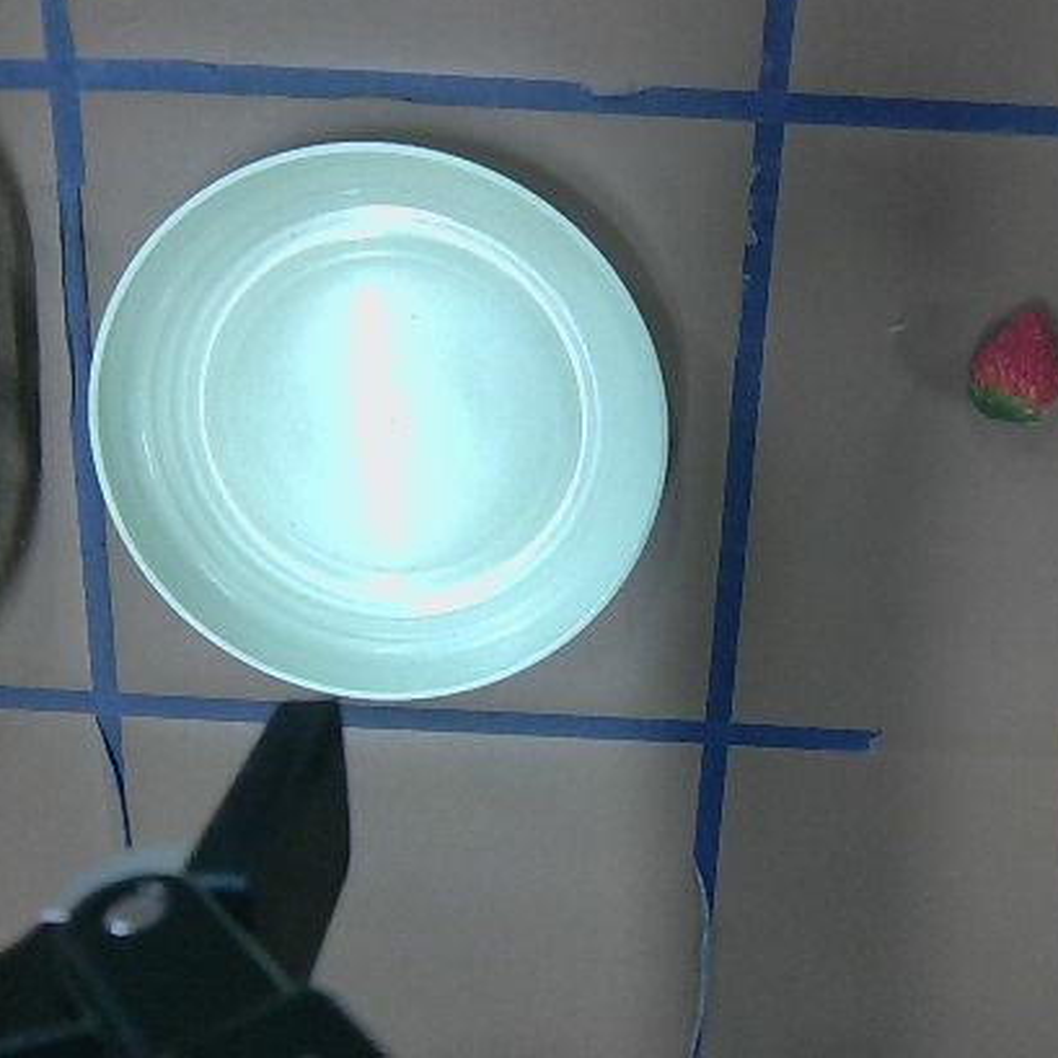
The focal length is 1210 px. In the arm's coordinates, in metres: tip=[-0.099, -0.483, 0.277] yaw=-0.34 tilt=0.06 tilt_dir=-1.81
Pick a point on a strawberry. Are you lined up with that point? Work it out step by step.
Strawberry: pixel (1020, 373)
Where the gripper would land: (662, 340)
Offset right in the picture ≈ 0.119 m
Offset up in the picture ≈ -0.009 m
Picture right, in the arm's axes = (cos(yaw), sin(yaw)) = (cos(-0.34), sin(-0.34)) = (0.943, -0.333)
Picture up, in the arm's axes = (-sin(yaw), cos(yaw)) = (0.333, 0.943)
Move = offset right × picture right + offset up × picture up = 0.119 × (0.943, -0.333) + (-0.009) × (0.333, 0.943) = (0.109, -0.048) m
New position = tip + move = (-0.099, -0.483) + (0.109, -0.048) = (0.010, -0.531) m
Distance to move = √(0.109² + (-0.048)²) = 0.119 m
Lined up (within 0.02 m)? 0.119 ≥ 0.02, so no
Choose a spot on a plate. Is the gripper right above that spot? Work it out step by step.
Plate: pixel (381, 399)
Where the gripper would land: (662, 340)
Offset right in the picture ≈ -0.100 m
Offset up in the picture ≈ -0.018 m
Picture right, in the arm's axes = (cos(yaw), sin(yaw)) = (cos(-0.34), sin(-0.34)) = (0.943, -0.333)
Picture up, in the arm's axes = (-sin(yaw), cos(yaw)) = (0.333, 0.943)
Move = offset right × picture right + offset up × picture up = -0.100 × (0.943, -0.333) + (-0.018) × (0.333, 0.943) = (-0.100, 0.016) m
New position = tip + move = (-0.099, -0.483) + (-0.100, 0.016) = (-0.199, -0.467) m
Distance to move = √((-0.100)² + 0.016²) = 0.101 m
Lined up (within 0.02 m)? 0.101 ≥ 0.02, so no
